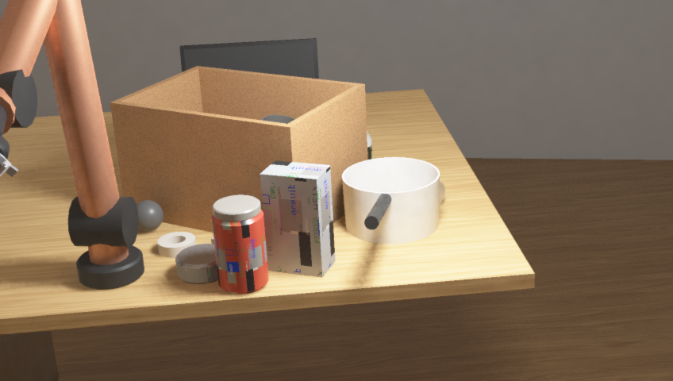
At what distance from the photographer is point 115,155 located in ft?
7.121

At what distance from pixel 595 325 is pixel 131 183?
158.9 centimetres

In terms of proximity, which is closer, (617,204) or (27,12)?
(27,12)

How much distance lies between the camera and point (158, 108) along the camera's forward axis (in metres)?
1.733

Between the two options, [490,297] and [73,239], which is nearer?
[73,239]

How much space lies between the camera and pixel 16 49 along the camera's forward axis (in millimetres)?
1348

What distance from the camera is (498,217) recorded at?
1.767 m

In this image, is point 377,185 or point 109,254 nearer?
point 109,254

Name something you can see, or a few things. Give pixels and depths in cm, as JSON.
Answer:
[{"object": "jar", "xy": [240, 244], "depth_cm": 150.9}]

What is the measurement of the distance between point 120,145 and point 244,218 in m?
0.417

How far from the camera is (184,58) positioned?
225.0 cm

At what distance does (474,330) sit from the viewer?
2.876m

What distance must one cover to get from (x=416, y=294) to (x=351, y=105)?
0.392 metres

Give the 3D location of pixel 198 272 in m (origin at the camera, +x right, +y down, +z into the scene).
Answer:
(-0.218, 0.130, 1.574)

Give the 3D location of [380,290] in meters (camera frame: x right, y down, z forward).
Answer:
(0.069, 0.157, 1.555)

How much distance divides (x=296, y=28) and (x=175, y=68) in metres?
0.563

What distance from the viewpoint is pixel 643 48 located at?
3.891 metres

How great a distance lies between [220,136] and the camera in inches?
66.16
